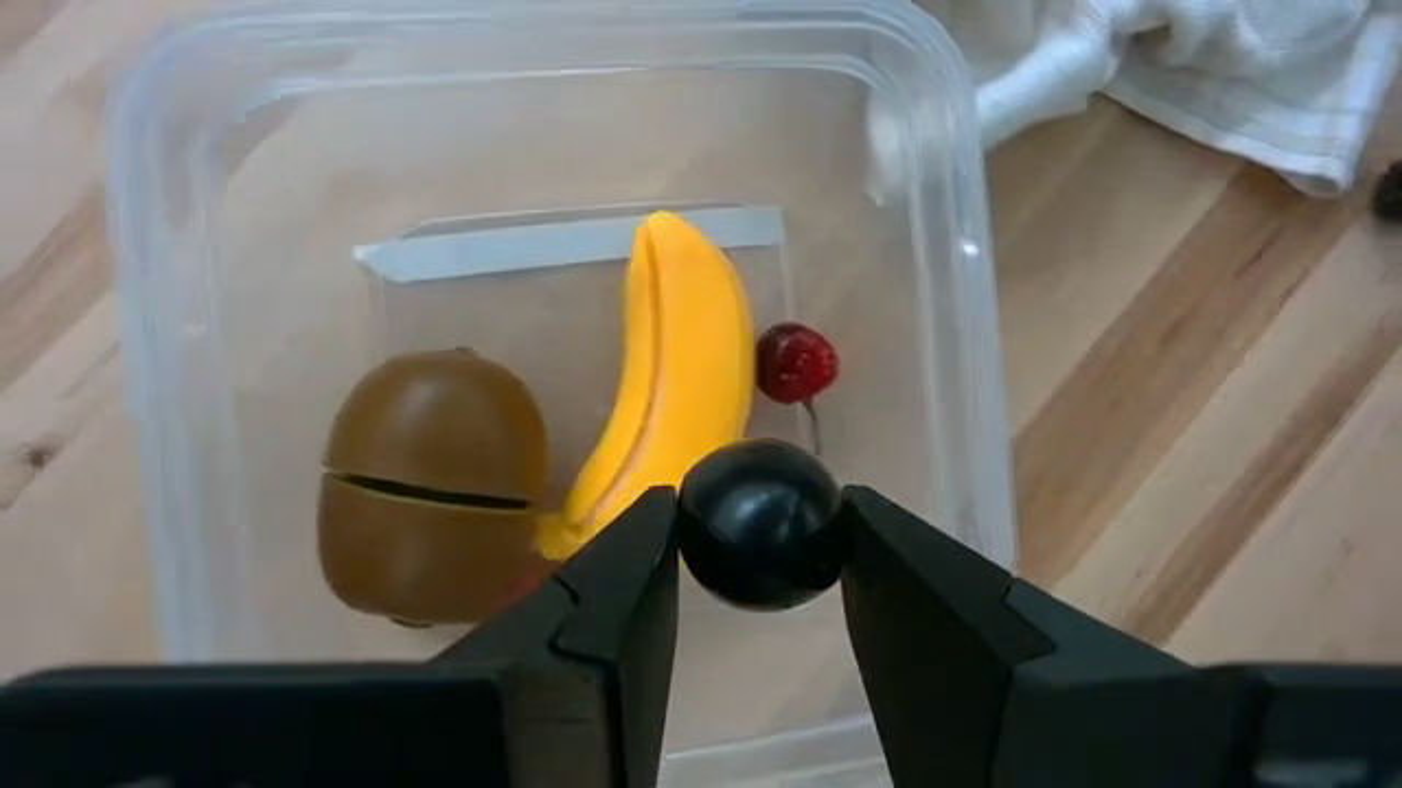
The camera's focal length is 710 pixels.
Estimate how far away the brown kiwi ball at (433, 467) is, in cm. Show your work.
Physical size ≈ 6.3 cm
Opposite edges: (423, 622), (441, 352)
Size in pixels = √((441 − 423)² + (622 − 352)²) = 271 px
Depth = focal length × physical size / size in pixels = 710 × 6.3 / 271 = 16.5 cm
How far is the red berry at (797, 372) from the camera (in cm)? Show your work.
Physical size ≈ 2.2 cm
Opposite edges: (797, 325), (797, 401)
Size in pixels = 401 − 325 = 76 px
Depth = focal length × physical size / size in pixels = 710 × 2.2 / 76 = 20.6 cm
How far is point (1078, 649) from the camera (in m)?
0.060
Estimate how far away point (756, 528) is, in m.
0.095
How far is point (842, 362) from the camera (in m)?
0.223
